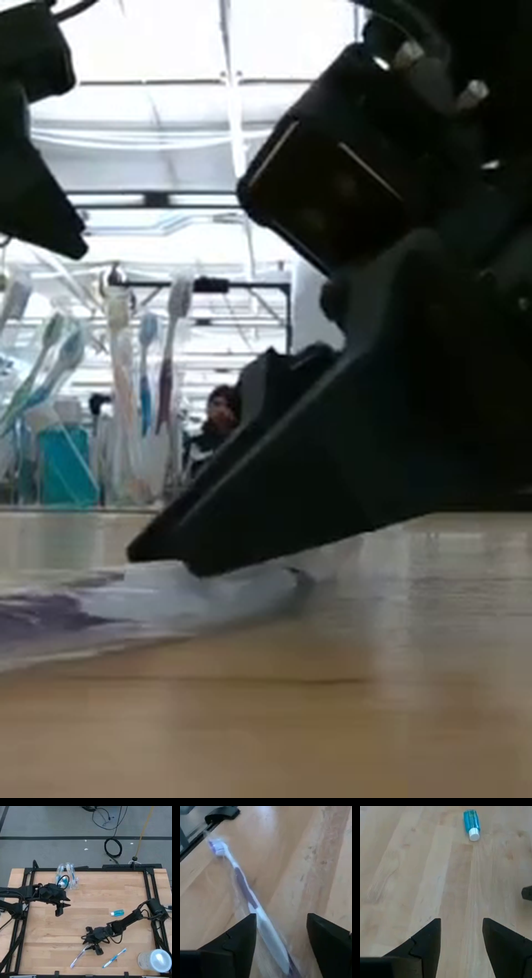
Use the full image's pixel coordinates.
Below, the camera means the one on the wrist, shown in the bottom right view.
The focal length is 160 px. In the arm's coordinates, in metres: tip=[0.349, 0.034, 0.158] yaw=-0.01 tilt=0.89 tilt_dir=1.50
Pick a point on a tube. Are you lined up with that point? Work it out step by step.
Tube: at (471, 823)
Going straight down, the gripper lands at: (446, 960)
Gap right in the picture ~ 0.057 m
Gap up in the picture ~ 0.296 m
Picture right, in the arm's axes = (cos(yaw), sin(yaw)) = (cos(-0.01), sin(-0.01)) = (1.000, -0.010)
Picture up, in the arm's axes = (-sin(yaw), cos(yaw)) = (0.010, 1.000)
Move = gap right * picture right + gap up * picture up = 0.057 * (1.000, -0.010) + 0.296 * (0.010, 1.000) = (0.060, 0.295) m
Target = tip + move = (0.349, 0.034) + (0.060, 0.295) = (0.409, 0.329) m
Distance to move = sqrt(0.060**2 + 0.295**2) = 0.301 m
Lined up (within 0.02 m)? 0.301 >= 0.02, so no
